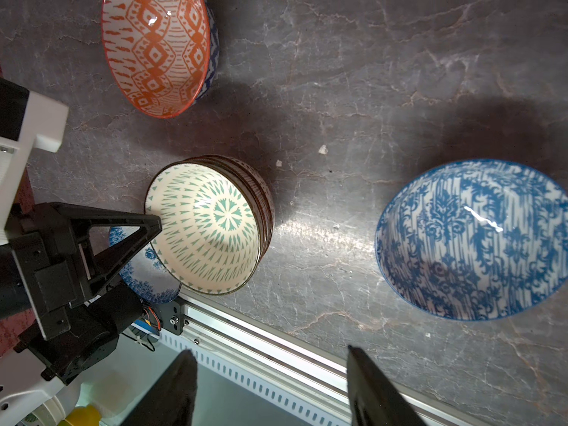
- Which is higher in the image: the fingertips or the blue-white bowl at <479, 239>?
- the blue-white bowl at <479, 239>
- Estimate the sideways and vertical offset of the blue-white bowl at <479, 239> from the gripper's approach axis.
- 17.7 centimeters right and 2.2 centimeters down
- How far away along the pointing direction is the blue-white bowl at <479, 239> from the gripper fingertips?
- 12.4 centimeters
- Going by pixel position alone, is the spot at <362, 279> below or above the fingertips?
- above
